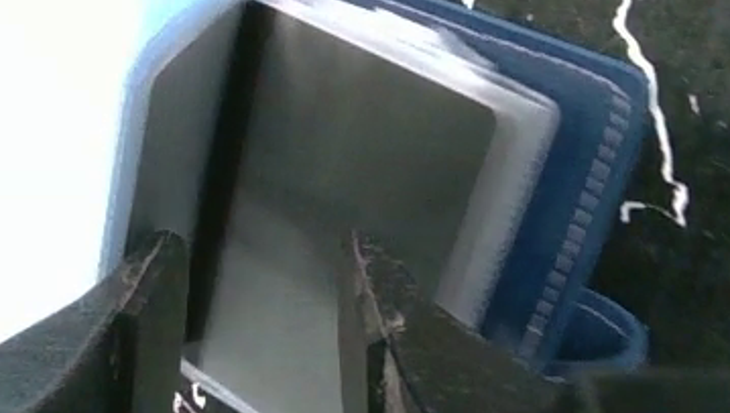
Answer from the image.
Question: Kindly provide the distance between pixel (517,190) and pixel (208,143). Use millimetres.
Answer: I get 60 millimetres.

Question: Give me the depth of pixel (267,41). Use millimetres.
Answer: 159 millimetres, roughly.

Question: How far into the scene is pixel (220,237), counting from the camera in millimetres?
Answer: About 180 millimetres.

